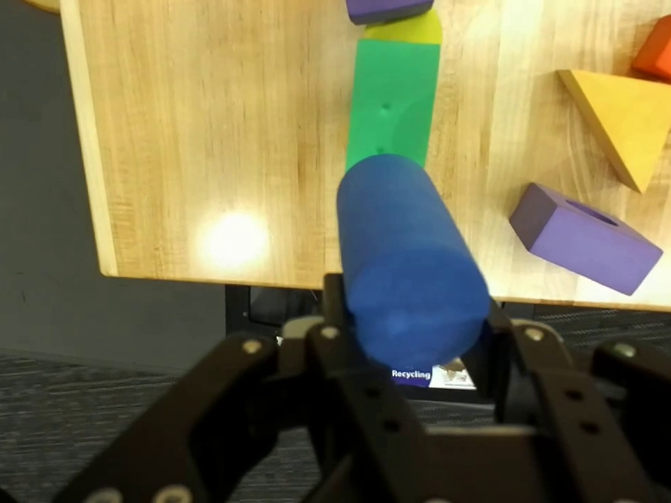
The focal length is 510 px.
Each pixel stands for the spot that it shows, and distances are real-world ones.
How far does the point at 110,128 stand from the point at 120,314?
4.619 ft

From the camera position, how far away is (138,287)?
5.505 feet

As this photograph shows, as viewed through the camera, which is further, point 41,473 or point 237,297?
point 41,473

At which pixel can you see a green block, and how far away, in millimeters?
(390, 105), 234 millimeters

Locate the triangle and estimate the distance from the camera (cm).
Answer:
[627,122], 35.9 cm

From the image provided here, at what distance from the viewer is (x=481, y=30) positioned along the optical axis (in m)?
0.389

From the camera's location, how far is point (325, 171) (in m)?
0.442

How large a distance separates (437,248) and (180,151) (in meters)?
0.370

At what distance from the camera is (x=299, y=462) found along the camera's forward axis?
185.9 centimetres

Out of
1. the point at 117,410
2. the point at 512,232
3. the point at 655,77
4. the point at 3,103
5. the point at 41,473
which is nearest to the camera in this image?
the point at 655,77

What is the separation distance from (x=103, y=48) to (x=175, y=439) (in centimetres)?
44.7

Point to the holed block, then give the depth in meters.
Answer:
(588,240), 0.349 meters

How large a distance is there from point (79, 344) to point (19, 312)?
0.827 ft

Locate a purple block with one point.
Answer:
[388,10]

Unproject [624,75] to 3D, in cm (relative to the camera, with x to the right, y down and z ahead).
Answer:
(20.9, -12.8, 38.3)

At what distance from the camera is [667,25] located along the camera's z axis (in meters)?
0.351

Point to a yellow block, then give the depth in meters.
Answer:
(414, 32), 0.250 meters

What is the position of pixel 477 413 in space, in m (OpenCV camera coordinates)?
(0.453, 0.520, 1.671)

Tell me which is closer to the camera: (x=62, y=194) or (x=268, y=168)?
(x=268, y=168)

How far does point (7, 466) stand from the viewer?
81.56 inches

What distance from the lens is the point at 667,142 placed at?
0.395 meters

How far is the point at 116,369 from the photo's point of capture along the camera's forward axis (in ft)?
5.914
